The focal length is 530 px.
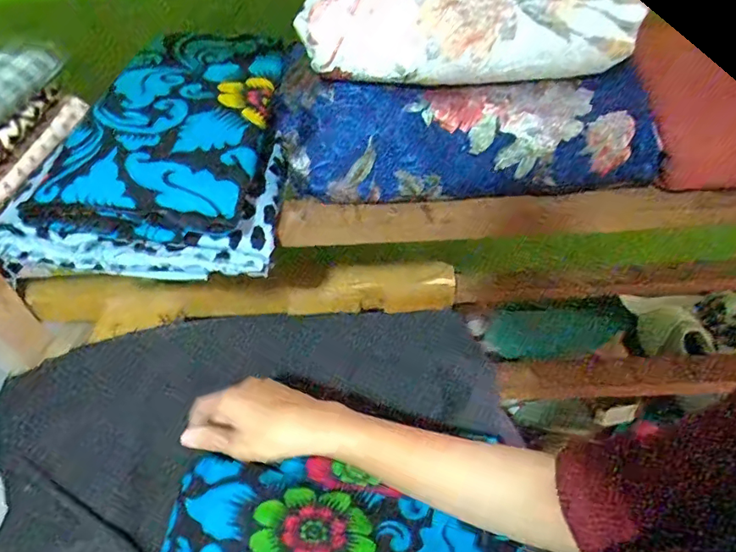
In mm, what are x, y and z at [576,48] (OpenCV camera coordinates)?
(141, -154, 356)

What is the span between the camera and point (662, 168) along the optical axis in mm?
414

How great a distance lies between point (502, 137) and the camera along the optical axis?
38.9 cm

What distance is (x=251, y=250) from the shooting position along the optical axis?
0.392m

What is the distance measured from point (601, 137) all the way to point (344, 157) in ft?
0.632

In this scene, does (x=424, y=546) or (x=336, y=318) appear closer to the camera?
(x=424, y=546)

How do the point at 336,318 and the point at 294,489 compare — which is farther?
the point at 336,318

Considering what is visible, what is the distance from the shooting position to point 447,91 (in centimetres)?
38.8

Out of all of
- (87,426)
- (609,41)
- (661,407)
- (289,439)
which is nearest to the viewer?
(609,41)

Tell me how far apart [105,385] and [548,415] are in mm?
579

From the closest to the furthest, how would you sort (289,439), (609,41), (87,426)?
(609,41) < (289,439) < (87,426)

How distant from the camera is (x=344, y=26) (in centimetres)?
35.5

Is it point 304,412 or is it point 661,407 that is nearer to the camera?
point 304,412

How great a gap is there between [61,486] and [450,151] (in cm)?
46.5

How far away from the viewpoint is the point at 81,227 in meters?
0.373

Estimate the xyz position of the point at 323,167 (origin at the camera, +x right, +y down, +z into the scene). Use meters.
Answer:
(-0.034, -0.083, 0.403)

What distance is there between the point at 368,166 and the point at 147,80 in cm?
21.9

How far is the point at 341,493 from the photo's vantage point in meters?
0.443

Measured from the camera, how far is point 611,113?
387mm

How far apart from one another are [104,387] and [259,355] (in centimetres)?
17.0

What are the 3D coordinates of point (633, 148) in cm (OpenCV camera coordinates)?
(20.1, -9.6, 39.9)

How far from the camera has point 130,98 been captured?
43.6 centimetres

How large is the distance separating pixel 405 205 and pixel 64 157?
0.257 m
